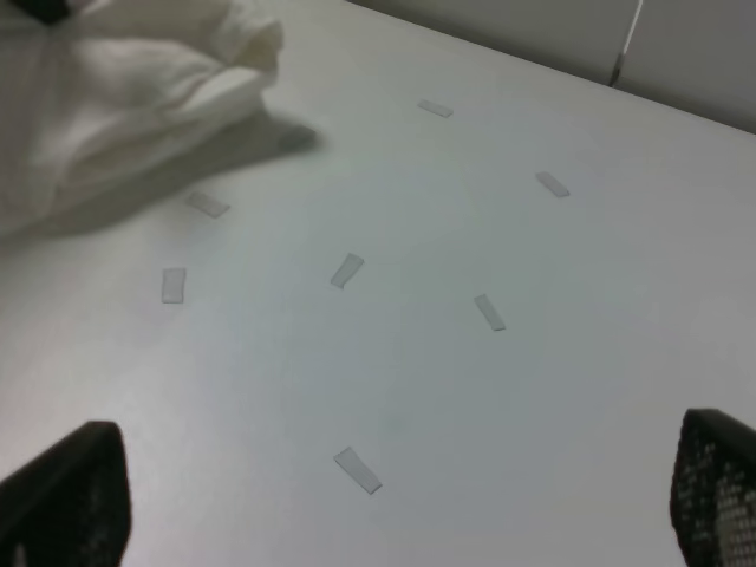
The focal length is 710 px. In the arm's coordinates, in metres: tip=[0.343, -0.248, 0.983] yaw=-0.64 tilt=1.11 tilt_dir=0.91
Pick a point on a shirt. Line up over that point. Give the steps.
Shirt: at (108, 84)
Where the gripper would land: below the picture
Gap right in the picture ≈ -0.155 m
Gap up in the picture ≈ 0.311 m
Picture right, in the arm's axes = (cos(yaw), sin(yaw)) = (cos(-0.64), sin(-0.64)) = (0.802, -0.597)
Picture up, in the arm's axes = (-sin(yaw), cos(yaw)) = (0.597, 0.802)
Move = gap right × picture right + gap up × picture up = -0.155 × (0.802, -0.597) + 0.311 × (0.597, 0.802) = (0.061, 0.342) m
Target = tip + move = (0.343, -0.248) + (0.061, 0.342) = (0.404, 0.094) m
Distance to move = √(0.061² + 0.342²) = 0.347 m
Lined up before the move (within 0.02 m)? 0.347 ≥ 0.02, so no
